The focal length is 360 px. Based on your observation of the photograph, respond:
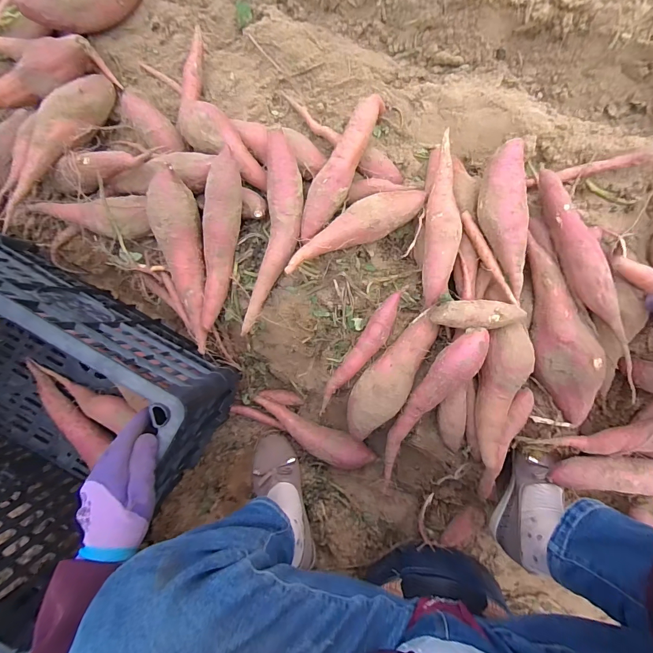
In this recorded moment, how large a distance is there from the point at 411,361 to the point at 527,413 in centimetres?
17.7

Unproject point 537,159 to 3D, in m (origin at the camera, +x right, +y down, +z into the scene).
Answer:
(0.304, -0.241, 0.526)

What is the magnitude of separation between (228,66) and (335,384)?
1.785ft

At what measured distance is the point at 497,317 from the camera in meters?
0.458

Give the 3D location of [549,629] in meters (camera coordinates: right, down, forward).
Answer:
(0.222, 0.302, 0.364)

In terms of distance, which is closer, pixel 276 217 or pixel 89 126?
pixel 276 217

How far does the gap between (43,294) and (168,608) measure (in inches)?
18.02

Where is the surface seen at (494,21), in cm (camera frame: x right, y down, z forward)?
(25.7, -46.8, 55.8)

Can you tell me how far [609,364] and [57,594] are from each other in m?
0.671

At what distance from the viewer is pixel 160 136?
545 mm

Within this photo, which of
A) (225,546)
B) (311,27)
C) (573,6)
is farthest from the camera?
(311,27)

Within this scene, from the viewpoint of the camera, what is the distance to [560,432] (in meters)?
0.503

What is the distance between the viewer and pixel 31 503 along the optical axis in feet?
1.888

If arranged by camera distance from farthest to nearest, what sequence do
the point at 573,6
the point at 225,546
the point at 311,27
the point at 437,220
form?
the point at 311,27, the point at 573,6, the point at 437,220, the point at 225,546

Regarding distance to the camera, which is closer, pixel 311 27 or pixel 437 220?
pixel 437 220

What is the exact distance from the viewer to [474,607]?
0.470 meters

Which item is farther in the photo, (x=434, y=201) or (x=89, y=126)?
(x=89, y=126)

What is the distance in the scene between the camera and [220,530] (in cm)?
35.0

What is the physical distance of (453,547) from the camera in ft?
2.042

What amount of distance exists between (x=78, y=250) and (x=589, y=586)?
83.7cm

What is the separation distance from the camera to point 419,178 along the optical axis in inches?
21.36

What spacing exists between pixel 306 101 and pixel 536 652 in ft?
2.441

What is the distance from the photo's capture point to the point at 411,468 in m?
0.641
